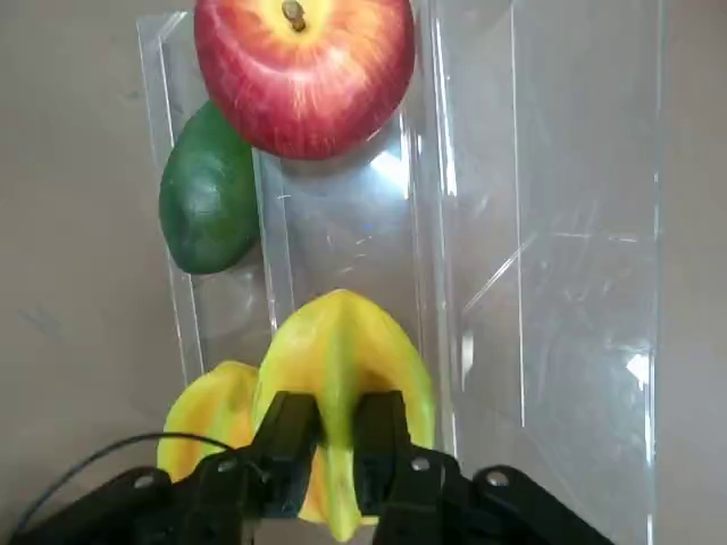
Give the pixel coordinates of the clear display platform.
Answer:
[546, 249]

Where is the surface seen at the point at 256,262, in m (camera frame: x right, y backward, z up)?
(-0.078, -0.311, 0.010)

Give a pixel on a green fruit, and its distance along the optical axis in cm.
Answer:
(209,199), 22.2 cm

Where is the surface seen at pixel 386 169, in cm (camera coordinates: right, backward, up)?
(1.3, -29.7, 7.3)

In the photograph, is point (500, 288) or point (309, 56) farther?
point (500, 288)

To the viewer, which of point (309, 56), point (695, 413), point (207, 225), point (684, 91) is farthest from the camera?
point (695, 413)

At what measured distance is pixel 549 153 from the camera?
0.290m

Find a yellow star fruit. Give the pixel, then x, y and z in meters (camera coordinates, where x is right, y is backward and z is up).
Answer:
[341,341], at (-0.009, -0.152, -0.022)

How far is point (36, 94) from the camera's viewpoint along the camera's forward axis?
302mm

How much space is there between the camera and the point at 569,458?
0.321 m

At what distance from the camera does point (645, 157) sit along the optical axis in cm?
28.7

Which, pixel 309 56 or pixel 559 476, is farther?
pixel 559 476

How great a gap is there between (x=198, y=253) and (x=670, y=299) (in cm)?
30.7

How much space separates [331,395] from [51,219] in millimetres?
286

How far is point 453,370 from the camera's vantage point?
1.036 ft

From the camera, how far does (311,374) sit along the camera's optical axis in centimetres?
15.2

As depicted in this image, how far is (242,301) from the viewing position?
1.037 ft

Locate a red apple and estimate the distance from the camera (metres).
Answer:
[300, 68], 0.136 metres

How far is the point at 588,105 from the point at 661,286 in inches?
5.23

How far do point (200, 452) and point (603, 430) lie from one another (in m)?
0.274

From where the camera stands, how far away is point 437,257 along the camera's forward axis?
11.98 inches
